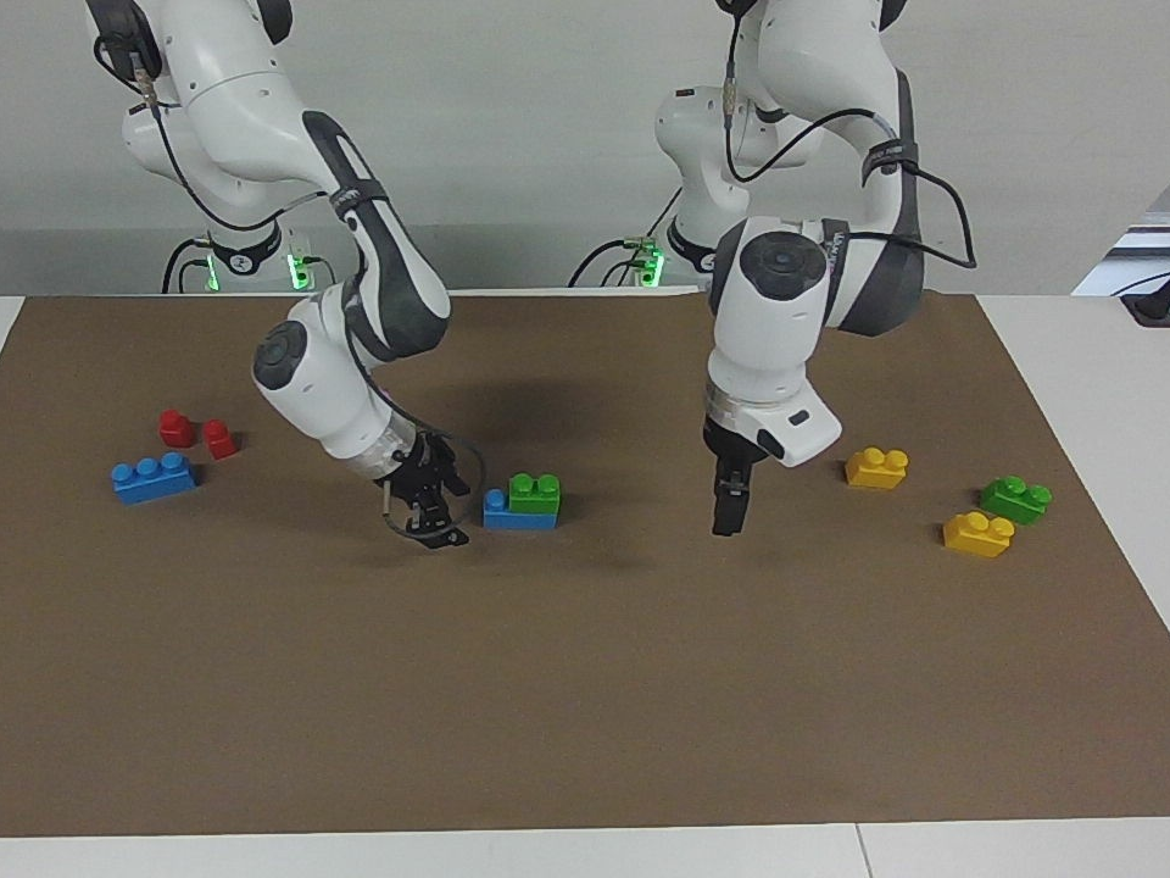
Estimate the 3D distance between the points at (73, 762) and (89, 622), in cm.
16.1
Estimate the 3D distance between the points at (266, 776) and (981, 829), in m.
0.762
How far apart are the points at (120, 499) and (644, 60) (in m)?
1.337
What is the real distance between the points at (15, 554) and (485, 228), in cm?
133.9
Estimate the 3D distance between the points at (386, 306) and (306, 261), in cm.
72.7
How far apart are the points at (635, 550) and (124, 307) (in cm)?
88.7
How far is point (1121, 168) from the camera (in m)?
1.862
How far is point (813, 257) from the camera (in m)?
0.606
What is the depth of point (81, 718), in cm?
84.0
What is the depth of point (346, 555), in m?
0.964
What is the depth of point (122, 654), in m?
0.883
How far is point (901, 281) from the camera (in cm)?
64.7
